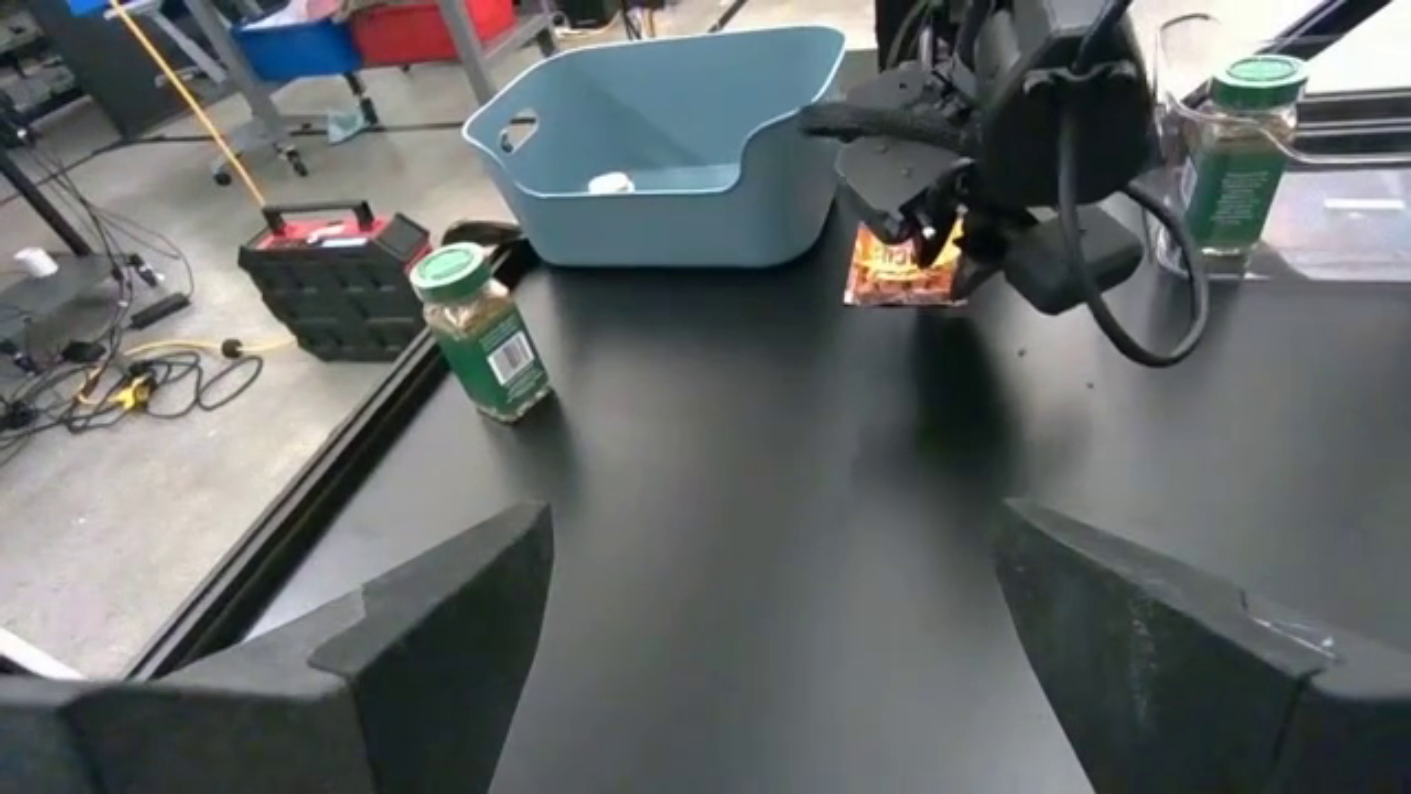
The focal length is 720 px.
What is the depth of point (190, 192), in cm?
355.0
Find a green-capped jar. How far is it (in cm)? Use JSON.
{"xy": [468, 305], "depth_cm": 40.9}
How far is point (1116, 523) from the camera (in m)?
0.328
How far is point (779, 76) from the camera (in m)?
0.579
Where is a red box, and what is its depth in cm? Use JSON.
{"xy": [400, 43], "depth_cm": 293.9}
